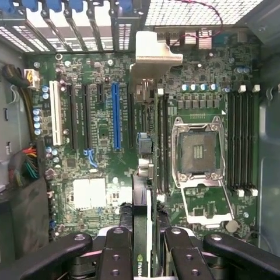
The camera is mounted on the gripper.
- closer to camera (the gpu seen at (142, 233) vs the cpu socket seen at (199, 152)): the gpu
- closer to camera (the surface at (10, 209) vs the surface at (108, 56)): the surface at (10, 209)
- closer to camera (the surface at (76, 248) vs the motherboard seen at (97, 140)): the surface at (76, 248)
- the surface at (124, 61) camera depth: 12.5 in
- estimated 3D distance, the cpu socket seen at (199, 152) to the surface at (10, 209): 9.7 in
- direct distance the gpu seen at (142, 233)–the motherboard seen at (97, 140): 8.3 in
